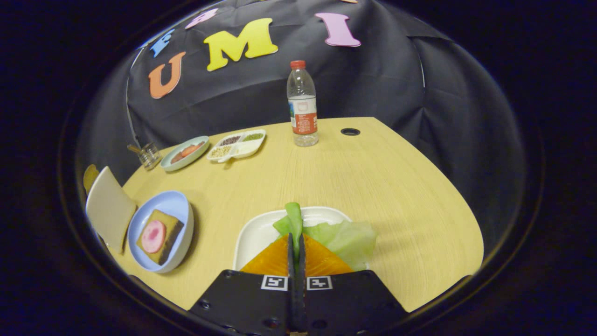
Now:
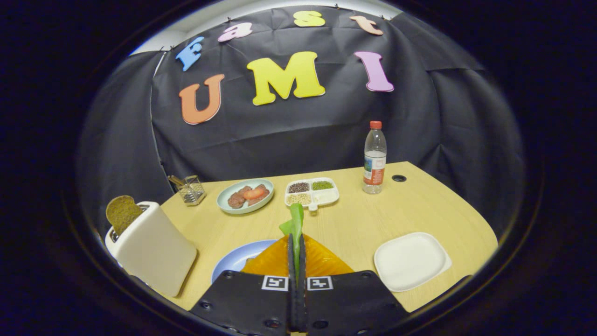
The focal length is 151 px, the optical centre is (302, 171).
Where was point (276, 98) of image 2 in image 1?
[228, 62]
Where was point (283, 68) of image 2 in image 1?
[237, 35]
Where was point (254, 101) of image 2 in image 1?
[208, 68]
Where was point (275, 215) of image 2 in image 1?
[197, 169]
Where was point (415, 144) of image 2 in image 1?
[391, 104]
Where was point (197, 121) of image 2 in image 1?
[162, 94]
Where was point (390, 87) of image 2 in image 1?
[355, 43]
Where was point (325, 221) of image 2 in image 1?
[232, 174]
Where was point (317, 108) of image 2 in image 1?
[268, 65]
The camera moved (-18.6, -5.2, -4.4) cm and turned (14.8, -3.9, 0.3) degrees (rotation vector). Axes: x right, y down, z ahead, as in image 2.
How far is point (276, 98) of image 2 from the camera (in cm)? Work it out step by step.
Match in image 1: (228, 62)
Lens distortion: too large to triangulate
Estimated depth ≈ 62.4 cm
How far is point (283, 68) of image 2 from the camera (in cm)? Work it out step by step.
Match in image 1: (237, 35)
Lens distortion: too large to triangulate
Estimated depth ≈ 55.5 cm
